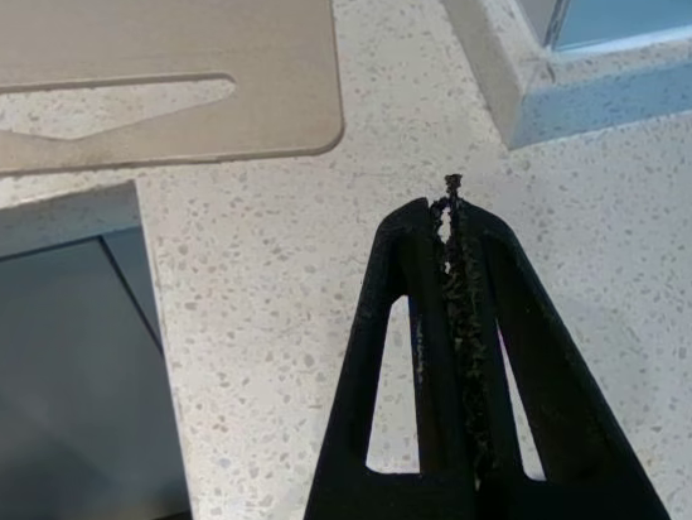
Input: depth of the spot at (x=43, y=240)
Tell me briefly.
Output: 34 centimetres from the camera.
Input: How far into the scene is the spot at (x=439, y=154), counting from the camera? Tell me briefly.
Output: About 32 centimetres.
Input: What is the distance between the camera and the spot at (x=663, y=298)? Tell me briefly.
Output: It's about 30 centimetres away.
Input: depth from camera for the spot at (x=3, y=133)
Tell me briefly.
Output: I'd say 32 centimetres.
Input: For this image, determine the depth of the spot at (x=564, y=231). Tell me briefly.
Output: 31 centimetres or so.
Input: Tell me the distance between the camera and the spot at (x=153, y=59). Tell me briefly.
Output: It's 34 centimetres away.
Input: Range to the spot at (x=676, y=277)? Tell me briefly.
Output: The spot at (x=676, y=277) sits about 30 centimetres away.
